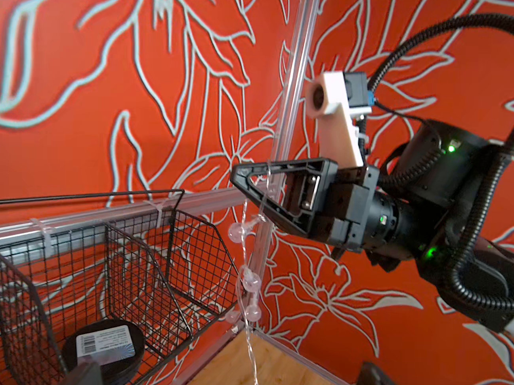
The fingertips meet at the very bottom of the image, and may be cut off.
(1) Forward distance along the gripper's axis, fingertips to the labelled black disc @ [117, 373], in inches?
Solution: 4.3
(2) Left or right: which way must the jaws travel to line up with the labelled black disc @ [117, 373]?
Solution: left
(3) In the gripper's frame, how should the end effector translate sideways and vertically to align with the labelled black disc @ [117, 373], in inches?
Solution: left by 4.3, down by 6.0
